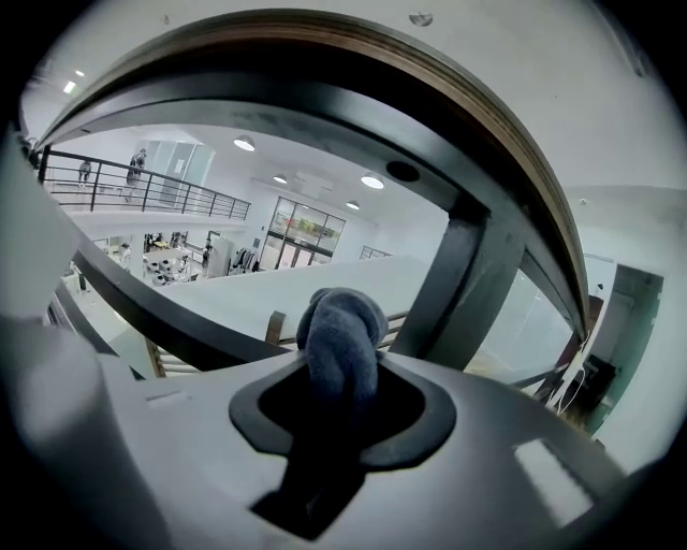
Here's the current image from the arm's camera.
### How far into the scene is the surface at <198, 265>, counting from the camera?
about 572.5 centimeters

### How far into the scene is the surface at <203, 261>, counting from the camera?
about 585.9 centimeters

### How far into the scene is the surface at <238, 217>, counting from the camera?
about 648.5 centimeters

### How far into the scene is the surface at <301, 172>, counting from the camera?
about 525.7 centimeters

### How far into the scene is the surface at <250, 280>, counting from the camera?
about 154.5 centimeters

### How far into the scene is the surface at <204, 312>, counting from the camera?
about 155.7 centimeters

